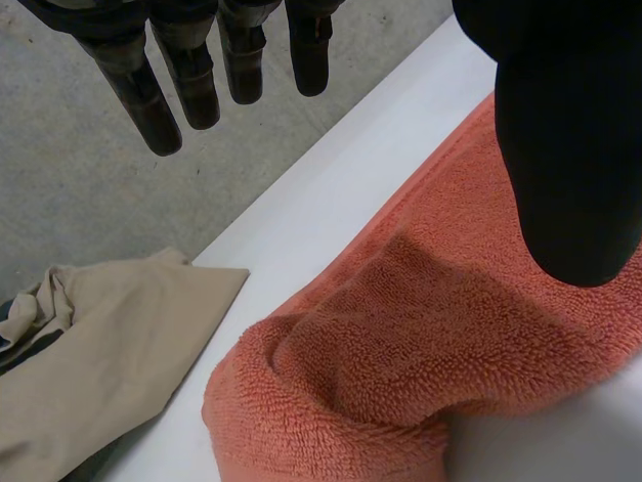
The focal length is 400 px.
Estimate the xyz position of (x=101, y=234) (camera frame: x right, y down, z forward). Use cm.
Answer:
(-34.6, -1.0, 63.2)

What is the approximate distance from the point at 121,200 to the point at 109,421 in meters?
0.42

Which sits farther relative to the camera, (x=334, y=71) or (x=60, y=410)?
(x=334, y=71)

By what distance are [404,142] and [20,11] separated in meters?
0.54

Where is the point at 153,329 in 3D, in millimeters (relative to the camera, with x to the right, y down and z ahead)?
(-155, 81, 370)

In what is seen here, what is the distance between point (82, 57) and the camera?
57.2cm

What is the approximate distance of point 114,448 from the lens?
342 mm

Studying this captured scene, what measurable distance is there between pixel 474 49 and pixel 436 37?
0.750 ft

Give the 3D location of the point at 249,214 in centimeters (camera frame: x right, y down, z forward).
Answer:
(-11.5, -4.3, 64.5)

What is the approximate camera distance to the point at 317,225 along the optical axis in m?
0.41

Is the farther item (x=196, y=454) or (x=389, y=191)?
(x=389, y=191)

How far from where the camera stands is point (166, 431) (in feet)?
1.01

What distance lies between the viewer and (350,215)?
37.5 centimetres

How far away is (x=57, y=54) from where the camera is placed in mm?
562

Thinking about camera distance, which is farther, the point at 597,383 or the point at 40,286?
the point at 40,286

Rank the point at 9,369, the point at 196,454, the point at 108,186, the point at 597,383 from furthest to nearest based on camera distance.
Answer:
the point at 108,186, the point at 9,369, the point at 196,454, the point at 597,383

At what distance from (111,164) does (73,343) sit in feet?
1.22

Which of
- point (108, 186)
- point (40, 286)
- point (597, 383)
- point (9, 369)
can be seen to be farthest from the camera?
point (108, 186)

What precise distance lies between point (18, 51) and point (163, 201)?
0.27 meters

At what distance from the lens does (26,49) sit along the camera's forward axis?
549mm

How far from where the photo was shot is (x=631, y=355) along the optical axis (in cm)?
13.5

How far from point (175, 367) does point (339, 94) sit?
0.54m

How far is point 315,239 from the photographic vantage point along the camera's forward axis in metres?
0.39
